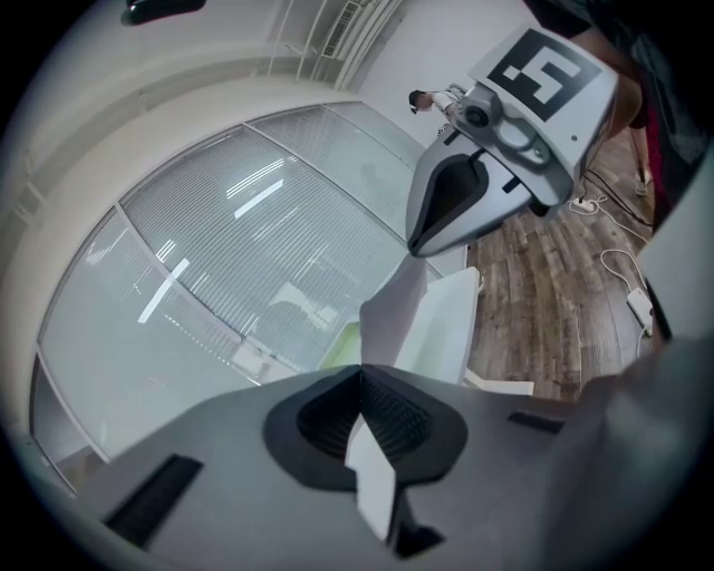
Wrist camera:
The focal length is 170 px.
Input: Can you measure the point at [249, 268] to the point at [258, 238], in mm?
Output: I'd say 142 millimeters.
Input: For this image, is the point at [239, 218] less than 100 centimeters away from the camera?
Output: yep
